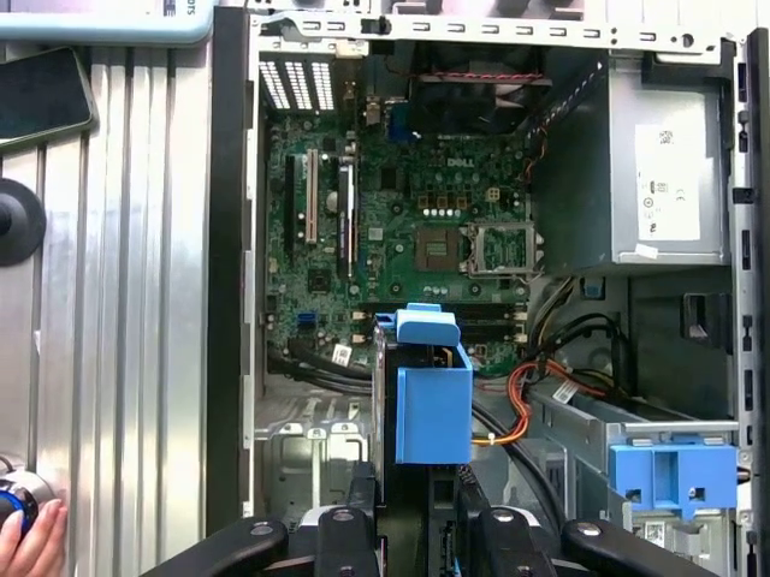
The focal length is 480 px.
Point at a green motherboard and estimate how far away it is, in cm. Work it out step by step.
Pixel: (439, 222)
Edges: (269, 234), (536, 256)
Size in the image = sqrt((536 - 269)^2 + (256 - 234)^2) = 268 px
Physical size ≈ 24.5 cm
Distance = focal length * physical size / size in the image = 480 * 24.5 / 268 = 43.9 cm
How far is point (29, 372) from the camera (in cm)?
44.0
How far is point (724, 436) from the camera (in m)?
0.310
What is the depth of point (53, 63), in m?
0.443
